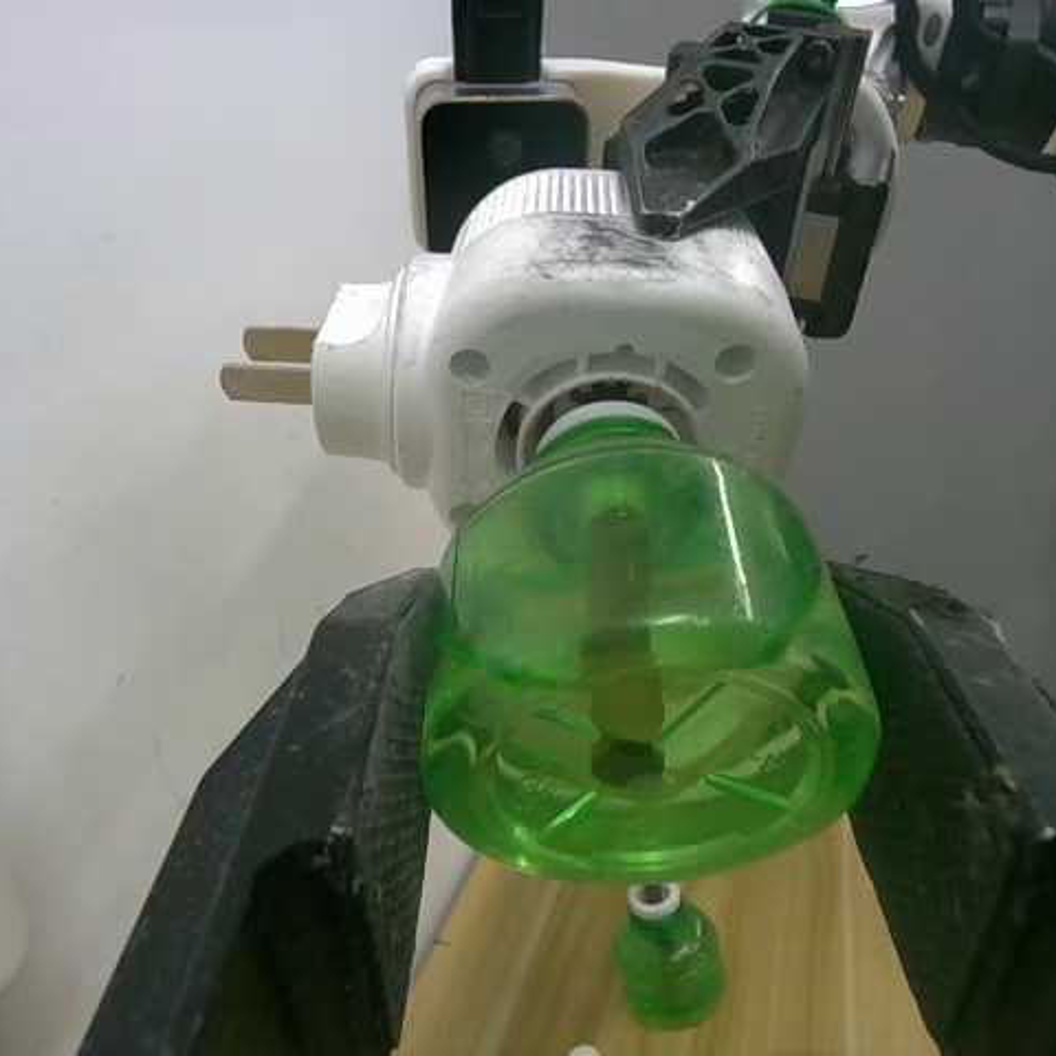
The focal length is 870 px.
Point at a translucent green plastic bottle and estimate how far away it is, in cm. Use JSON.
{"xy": [652, 713], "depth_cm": 7.9}
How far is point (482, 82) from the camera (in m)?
0.180
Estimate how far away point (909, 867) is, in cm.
7.4
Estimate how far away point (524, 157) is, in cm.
18.5
